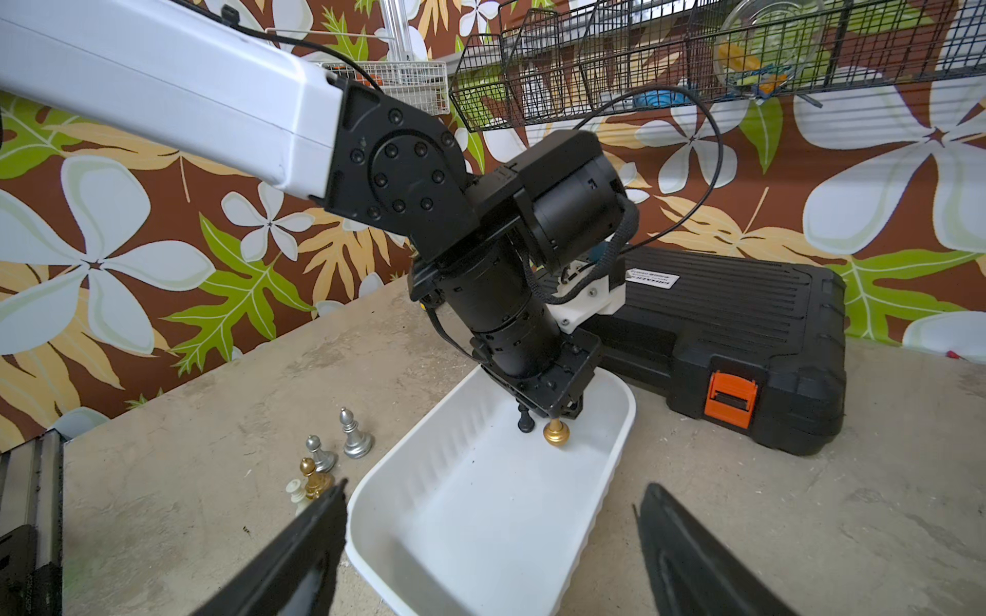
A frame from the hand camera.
distance, fingertips to the white storage box at (480, 512) (inches): 9.5
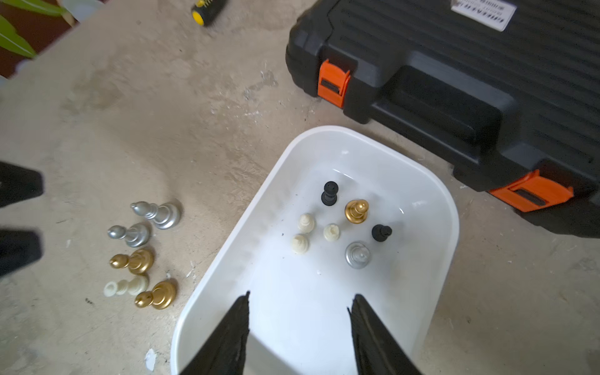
distance, fingertips to the white storage box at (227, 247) (inches): 4.0
